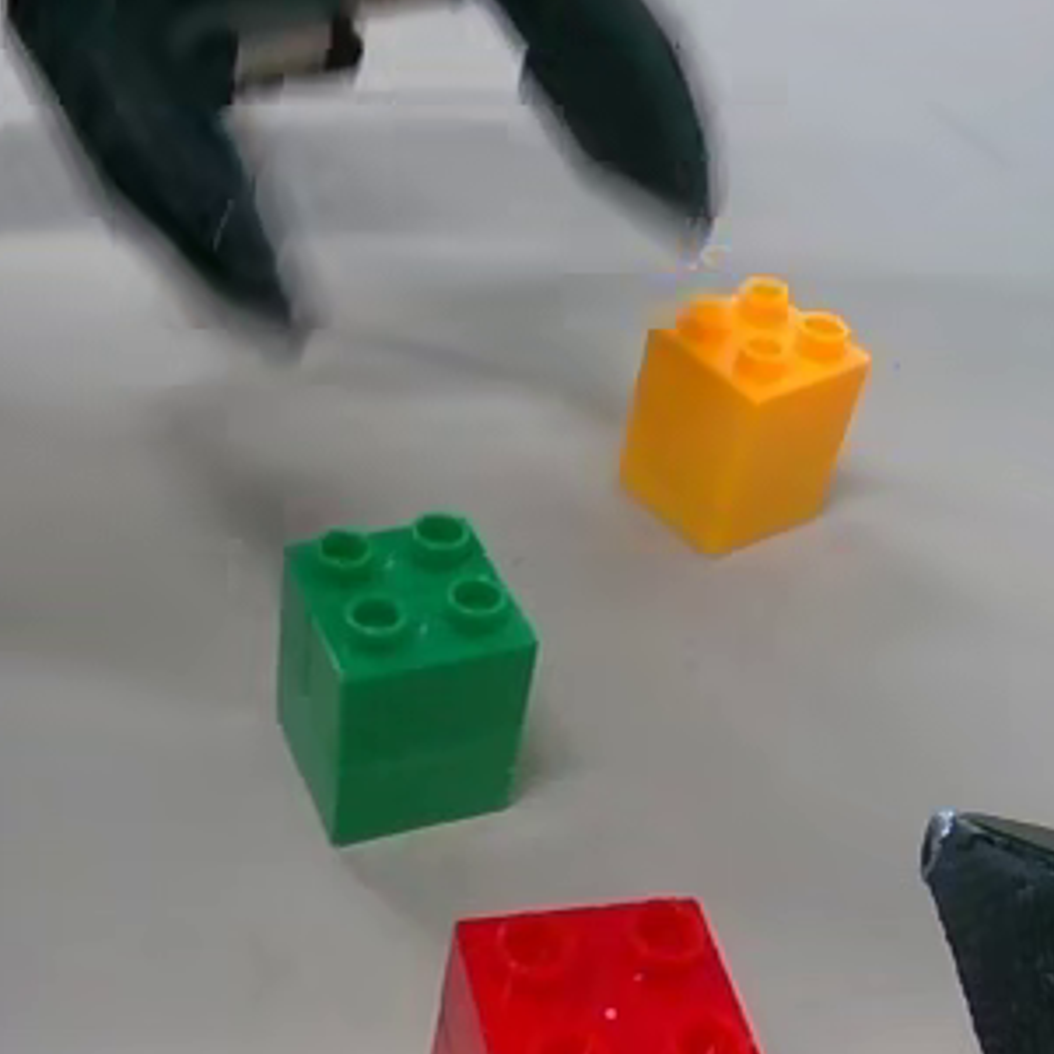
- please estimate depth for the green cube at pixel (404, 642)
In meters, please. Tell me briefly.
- In camera coordinates, the green cube at pixel (404, 642) has a depth of 0.196m.
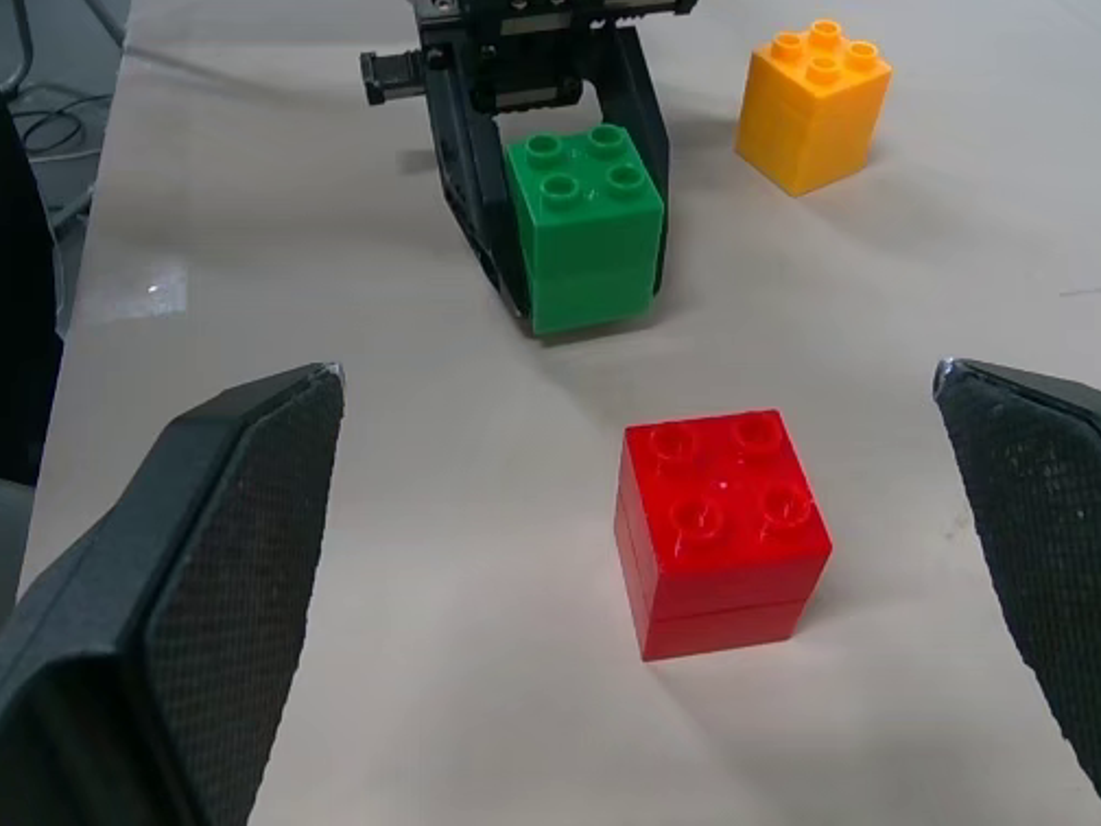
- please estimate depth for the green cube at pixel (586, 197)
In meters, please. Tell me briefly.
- In camera coordinates, the green cube at pixel (586, 197) has a depth of 0.194m.
